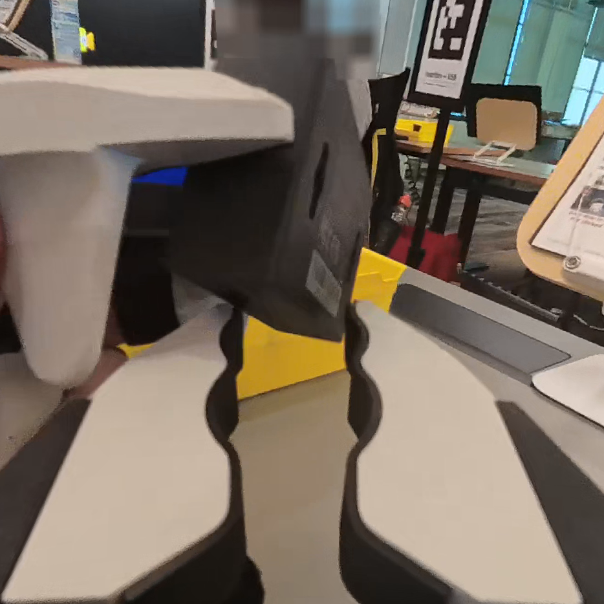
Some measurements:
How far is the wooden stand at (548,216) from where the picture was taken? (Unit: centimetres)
48 centimetres
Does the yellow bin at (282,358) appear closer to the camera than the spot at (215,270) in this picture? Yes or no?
No
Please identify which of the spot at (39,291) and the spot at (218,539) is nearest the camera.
The spot at (218,539)
